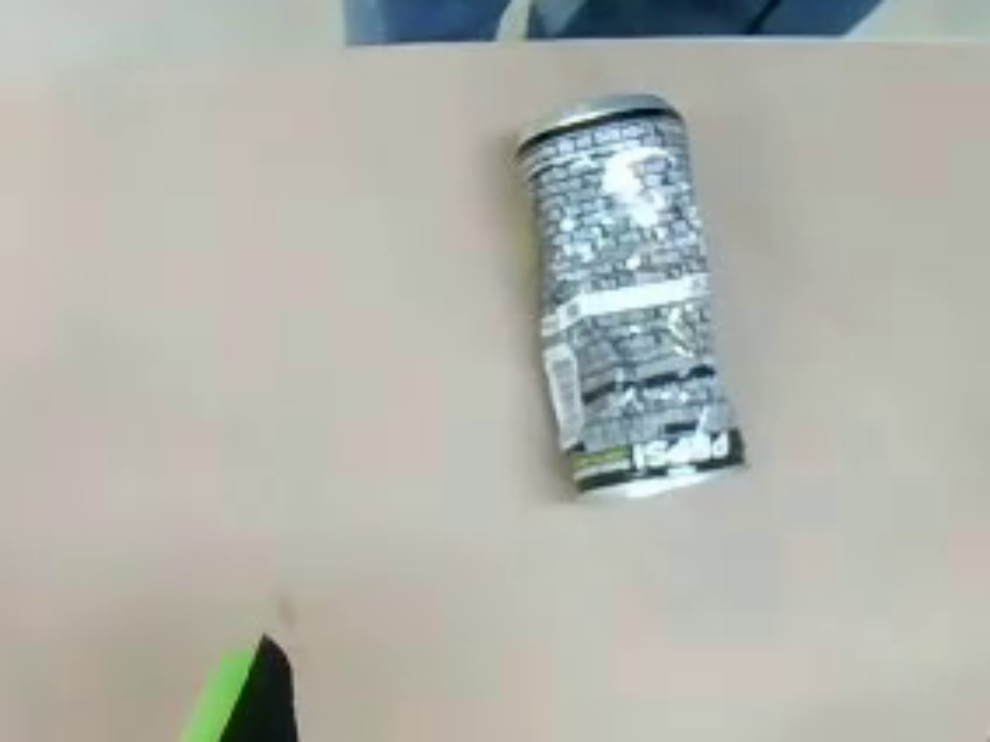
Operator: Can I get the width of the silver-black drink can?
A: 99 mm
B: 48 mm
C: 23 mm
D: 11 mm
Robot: B
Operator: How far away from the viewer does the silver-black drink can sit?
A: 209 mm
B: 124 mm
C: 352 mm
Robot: C
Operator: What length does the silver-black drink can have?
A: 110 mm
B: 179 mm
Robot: A
